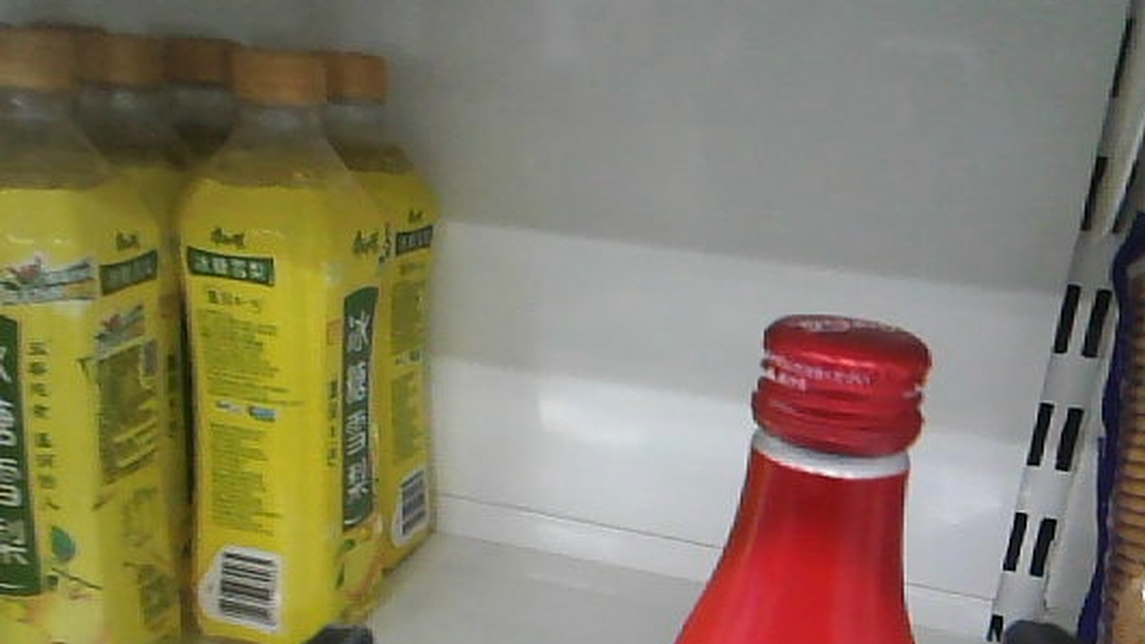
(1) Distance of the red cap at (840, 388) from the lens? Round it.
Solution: approx. 16 cm
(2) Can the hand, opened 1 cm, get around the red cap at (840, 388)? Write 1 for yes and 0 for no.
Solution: 0
